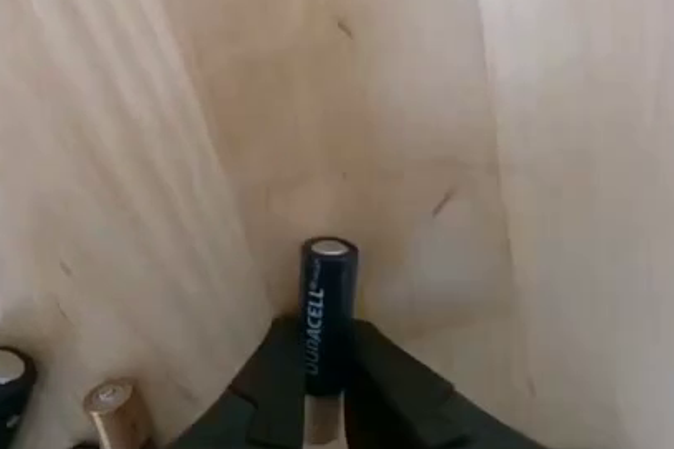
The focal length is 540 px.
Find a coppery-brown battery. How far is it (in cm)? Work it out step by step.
Location: (115, 408)
Edges: (97, 427), (146, 407)
Span in pixels = √((146 - 97)² + (427 - 407)²) = 53 px
Actual span ≈ 1.0 cm
Depth = focal length × actual span / span in pixels = 540 × 1.0 / 53 = 10.2 cm
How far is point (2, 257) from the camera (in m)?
0.10
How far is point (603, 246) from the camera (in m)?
0.10
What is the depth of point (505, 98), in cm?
8.7
